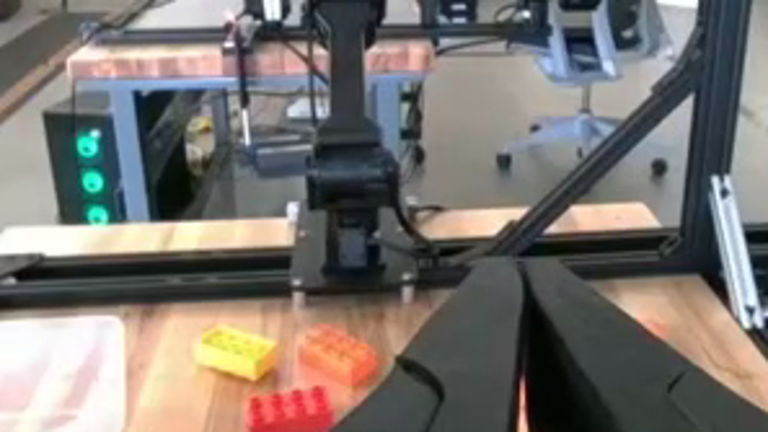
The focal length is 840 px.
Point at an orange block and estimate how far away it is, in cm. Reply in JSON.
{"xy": [337, 355], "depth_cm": 70.0}
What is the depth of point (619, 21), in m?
2.520
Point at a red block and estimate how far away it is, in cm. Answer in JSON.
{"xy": [290, 415], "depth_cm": 62.7}
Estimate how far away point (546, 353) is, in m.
0.089
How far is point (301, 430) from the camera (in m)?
0.631
